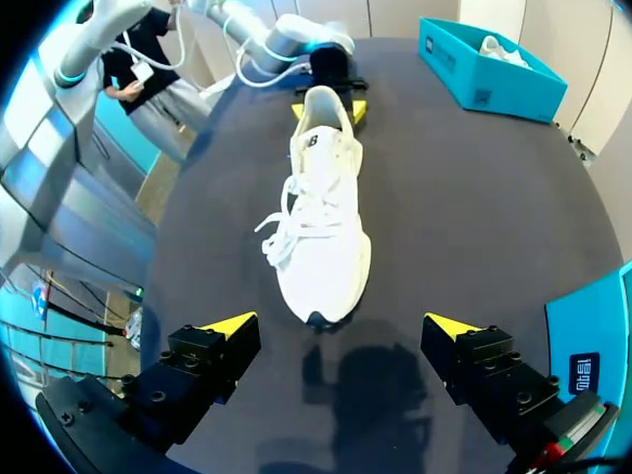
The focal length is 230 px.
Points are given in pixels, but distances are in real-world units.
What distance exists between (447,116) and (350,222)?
0.339 metres

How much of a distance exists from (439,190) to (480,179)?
3.22 inches

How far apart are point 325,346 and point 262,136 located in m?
0.394

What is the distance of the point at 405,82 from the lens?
1.394 ft

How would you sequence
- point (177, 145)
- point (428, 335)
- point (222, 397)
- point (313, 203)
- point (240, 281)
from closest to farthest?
point (222, 397)
point (428, 335)
point (313, 203)
point (240, 281)
point (177, 145)

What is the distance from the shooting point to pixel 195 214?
1.223 feet

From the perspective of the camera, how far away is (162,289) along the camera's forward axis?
0.323m

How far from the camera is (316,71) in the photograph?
346 mm

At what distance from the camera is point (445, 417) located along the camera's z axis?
0.167 m

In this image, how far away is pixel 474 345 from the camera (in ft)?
0.198

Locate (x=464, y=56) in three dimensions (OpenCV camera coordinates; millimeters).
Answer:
(280, -361, 271)

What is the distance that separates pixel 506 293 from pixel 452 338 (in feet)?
0.750

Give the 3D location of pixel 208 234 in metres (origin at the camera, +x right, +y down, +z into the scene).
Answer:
(-0.176, -0.003, 0.344)

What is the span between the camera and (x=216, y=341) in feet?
0.251

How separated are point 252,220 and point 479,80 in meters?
0.497

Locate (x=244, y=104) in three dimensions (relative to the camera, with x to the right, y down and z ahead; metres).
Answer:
(-0.199, -0.347, 0.513)

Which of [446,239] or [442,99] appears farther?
[442,99]

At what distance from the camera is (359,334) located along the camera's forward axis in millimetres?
236

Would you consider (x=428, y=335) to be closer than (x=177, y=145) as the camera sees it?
Yes

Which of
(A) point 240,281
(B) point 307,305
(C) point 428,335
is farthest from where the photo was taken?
(A) point 240,281

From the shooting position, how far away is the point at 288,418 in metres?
0.208

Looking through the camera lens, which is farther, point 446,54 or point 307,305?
point 446,54

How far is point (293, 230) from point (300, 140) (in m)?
0.121
